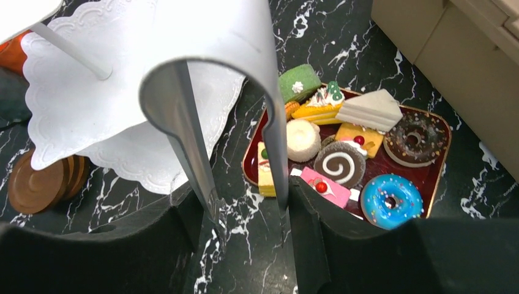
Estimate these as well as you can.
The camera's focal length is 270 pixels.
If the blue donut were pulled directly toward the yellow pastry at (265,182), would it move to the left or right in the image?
left
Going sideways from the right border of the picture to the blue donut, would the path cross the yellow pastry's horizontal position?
no
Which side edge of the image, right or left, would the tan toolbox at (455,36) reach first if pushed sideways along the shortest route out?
right
